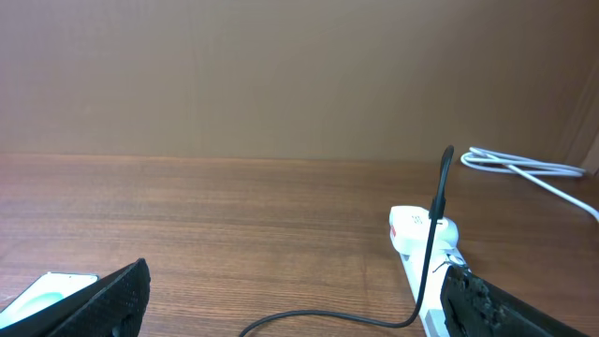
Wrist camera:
fingertip-to-socket at (411, 229) distance (centimetres) ... 27.3
fingertip-to-phone at (51, 283) distance (centimetres) ... 36.8
